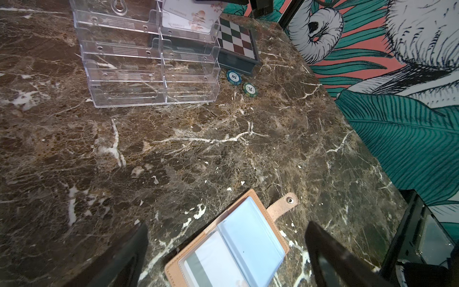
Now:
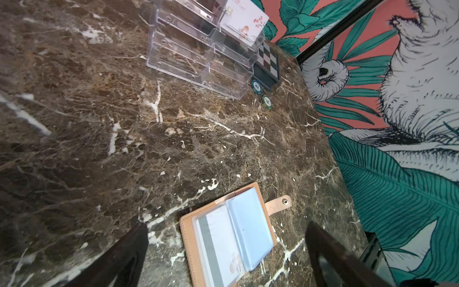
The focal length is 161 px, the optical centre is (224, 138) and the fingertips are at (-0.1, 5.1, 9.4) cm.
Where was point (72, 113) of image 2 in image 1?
[18, 197]
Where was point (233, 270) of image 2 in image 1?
out of view
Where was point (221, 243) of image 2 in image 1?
[220, 275]
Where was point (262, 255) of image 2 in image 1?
[273, 271]
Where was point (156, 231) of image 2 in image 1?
out of view
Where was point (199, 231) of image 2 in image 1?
[190, 272]
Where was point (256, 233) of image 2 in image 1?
[260, 249]
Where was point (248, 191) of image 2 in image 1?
[242, 204]
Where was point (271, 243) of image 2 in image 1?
[282, 252]
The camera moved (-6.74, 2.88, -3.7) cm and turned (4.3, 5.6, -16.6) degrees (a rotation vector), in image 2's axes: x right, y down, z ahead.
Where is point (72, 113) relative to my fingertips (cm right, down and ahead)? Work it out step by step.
In image 1: (18, 197)
Lens distortion: small
With the camera's turn undone = (18, 197) rotated by (-4.3, -5.6, 16.6) degrees = (-47, 146)
Disparity in x = -47 - 72 = -119 px
Pixels from centre = -47 - 224 = -271 px
Depth = (focal length * move right - pixels from centre * move ahead) / disparity = (161 * (-6.74) - (-271) * (-3.7)) / (-119) = (-1085.14 - 1002.7) / (-119) = -2087.84 / (-119) = 17.5 cm
Right of the camera ≈ -16.6 cm
Down from the camera ≈ -2.5 cm
From the fingertips = (right, down, depth) - fingertips = (-16.6, -2.5, 17.5) - (-0.1, 5.1, 9.4) = (-16.5, -7.6, 8.1) cm
Between the fingers? no
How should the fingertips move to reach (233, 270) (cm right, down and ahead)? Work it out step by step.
In image 1: out of view, so can't triangulate
Estimated depth ≈ 22.0 cm
Right of the camera ≈ 1.3 cm
Down from the camera ≈ 16.8 cm
From the fingertips = (right, down, depth) - fingertips = (1.3, 16.8, 22.0) - (-0.1, 5.1, 9.4) = (1.4, 11.7, 12.6) cm
Between the fingers? no
